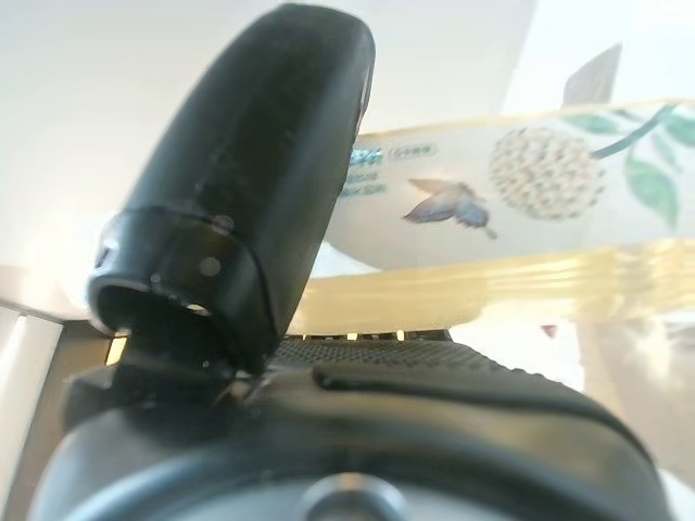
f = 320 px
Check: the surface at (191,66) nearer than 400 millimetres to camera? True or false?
true
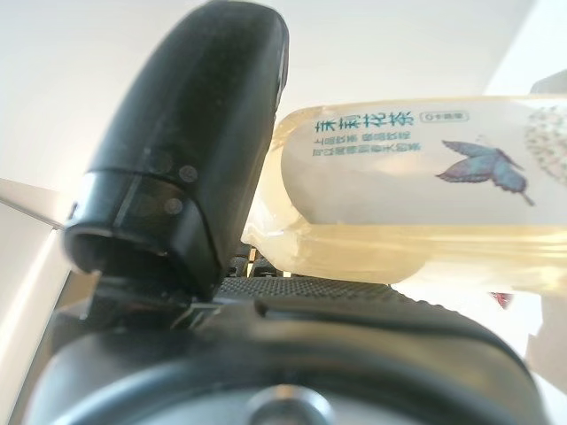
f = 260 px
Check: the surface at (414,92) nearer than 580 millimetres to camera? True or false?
true
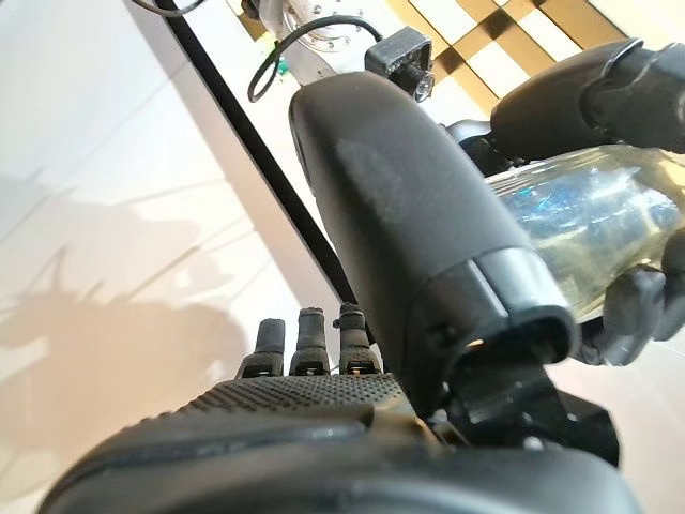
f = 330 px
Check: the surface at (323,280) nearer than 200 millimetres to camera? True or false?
false
